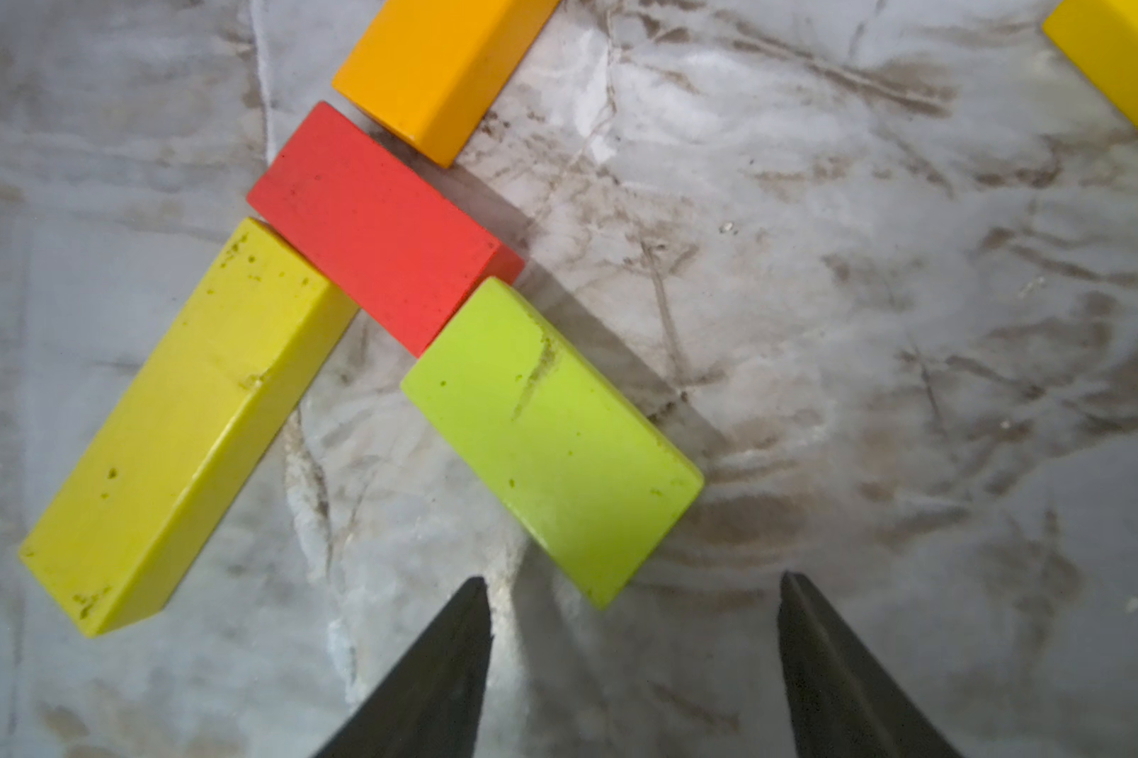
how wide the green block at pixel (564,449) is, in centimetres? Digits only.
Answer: 3.1
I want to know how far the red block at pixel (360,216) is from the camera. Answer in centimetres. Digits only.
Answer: 10.8
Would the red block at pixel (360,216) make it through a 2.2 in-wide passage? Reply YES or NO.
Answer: YES.
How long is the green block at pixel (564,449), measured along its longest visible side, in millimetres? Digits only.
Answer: 59
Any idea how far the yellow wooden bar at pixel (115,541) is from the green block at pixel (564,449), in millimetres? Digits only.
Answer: 104
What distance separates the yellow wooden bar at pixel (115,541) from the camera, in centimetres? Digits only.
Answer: 10.6
